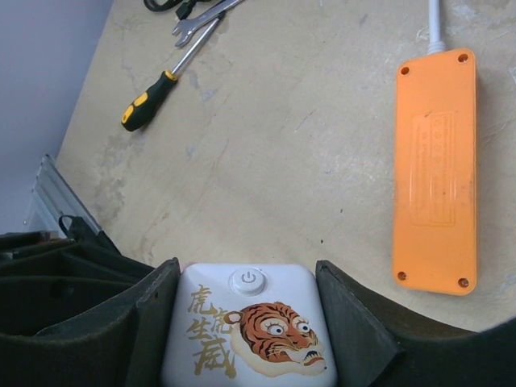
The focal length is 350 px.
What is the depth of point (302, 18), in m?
0.346
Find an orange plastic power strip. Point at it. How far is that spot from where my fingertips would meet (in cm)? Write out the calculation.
Where the fingertips would meet: pixel (250, 260), depth: about 14.8 cm
Orange plastic power strip: pixel (434, 203), depth: about 22.7 cm
Forward = object depth - fingertip depth = 22.7 - 14.8 = 7.9 cm
Right of the fingertips: about 11.9 cm
Down from the fingertips: about -2.3 cm
Distance = sqrt(forward^2 + right^2 + down^2) = sqrt(7.9^2 + 11.9^2 + (-2.3)^2) = 14.5 cm
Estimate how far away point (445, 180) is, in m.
0.224
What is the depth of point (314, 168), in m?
0.319
